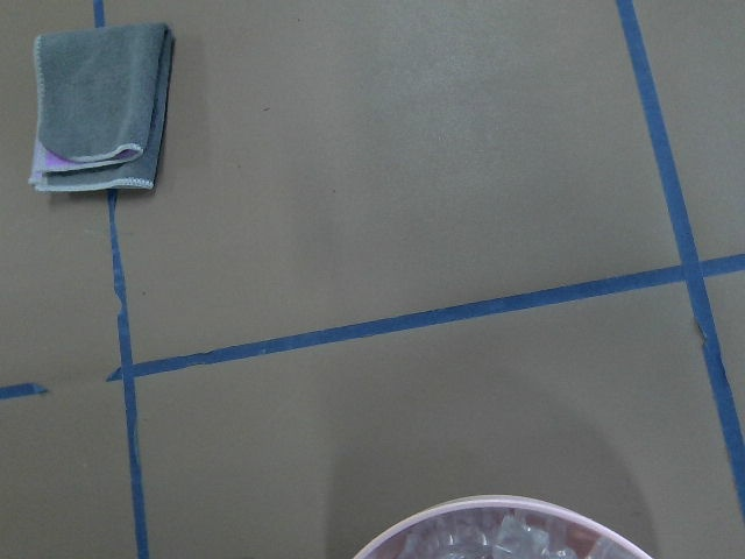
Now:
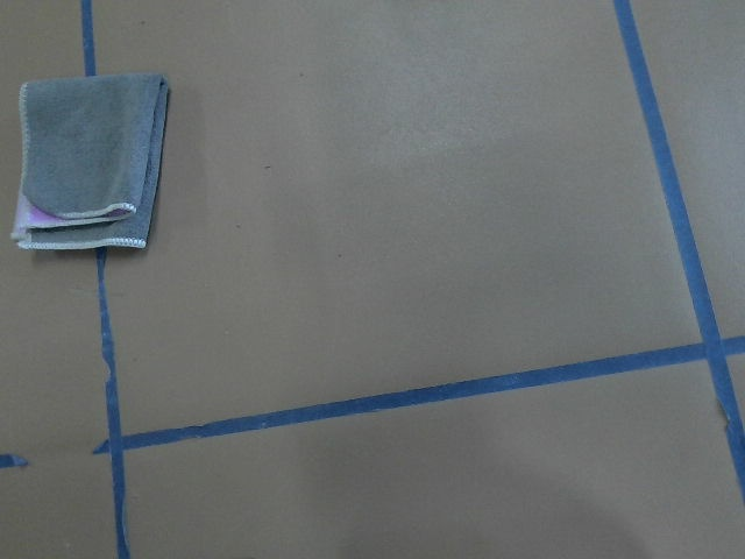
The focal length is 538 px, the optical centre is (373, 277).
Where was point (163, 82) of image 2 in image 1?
[167, 30]
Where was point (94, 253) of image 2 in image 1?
[106, 194]
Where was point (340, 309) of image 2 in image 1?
[335, 241]
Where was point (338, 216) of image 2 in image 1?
[333, 153]
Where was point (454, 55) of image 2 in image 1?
out of view
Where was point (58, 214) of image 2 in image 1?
[72, 158]
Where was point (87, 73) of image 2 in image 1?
[97, 24]
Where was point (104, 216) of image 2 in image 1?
[113, 158]
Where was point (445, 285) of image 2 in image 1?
[434, 217]
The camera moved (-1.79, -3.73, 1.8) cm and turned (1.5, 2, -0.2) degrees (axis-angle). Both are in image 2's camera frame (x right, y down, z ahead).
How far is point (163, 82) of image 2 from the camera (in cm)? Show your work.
Same point in image 1: (167, 30)
Lens distortion: small
Without the rotation = (167, 30) rotated by (-1.5, -2, 0.2) degrees = (149, 43)
Parallax in y = 43 - 82 = -39 px
Pixels from centre = 43 - 277 = -234 px
Depth = (focal length * move down - pixels from centre * move ahead) / parallax = (538 * (-3.73) - (-234) * 1.8) / (-39) = (-2006.74 - (-421.2)) / (-39) = -1585.54 / (-39) = 40.7 cm
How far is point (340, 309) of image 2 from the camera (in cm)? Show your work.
Same point in image 1: (335, 241)
Lens distortion: small
Without the rotation = (335, 241) rotated by (-1.5, -2, 0.2) degrees = (316, 255)
Parallax in y = 255 - 309 = -54 px
Pixels from centre = 255 - 277 = -22 px
Depth = (focal length * move down - pixels from centre * move ahead) / parallax = (538 * (-3.73) - (-22) * 1.8) / (-54) = (-2006.74 - (-39.6)) / (-54) = -1967.14 / (-54) = 36.4 cm
